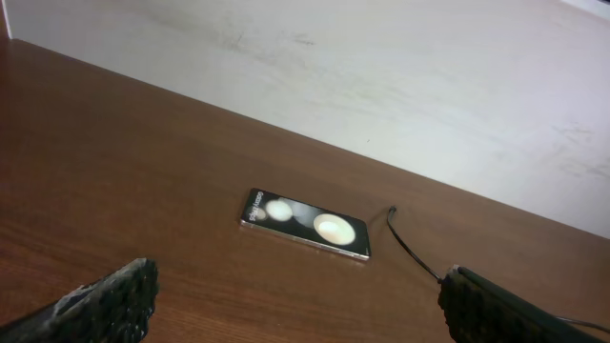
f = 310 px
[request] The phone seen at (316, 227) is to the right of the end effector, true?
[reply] yes
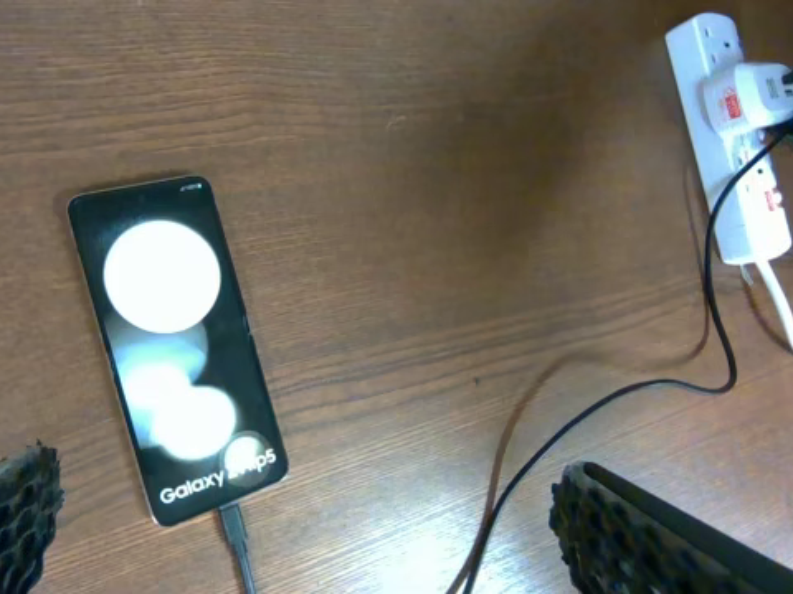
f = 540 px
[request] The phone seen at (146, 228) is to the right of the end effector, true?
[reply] no
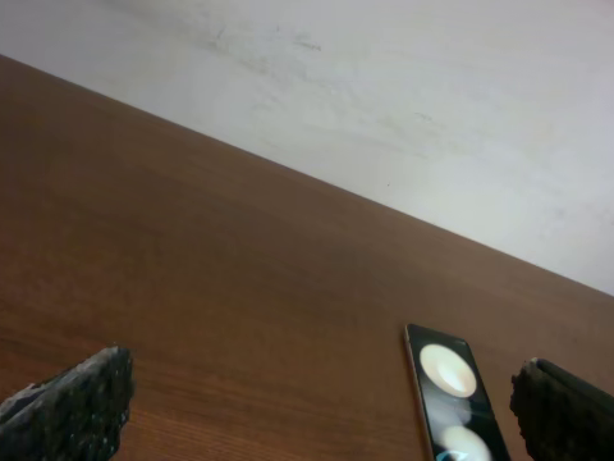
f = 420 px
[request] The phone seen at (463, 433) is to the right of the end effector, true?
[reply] yes
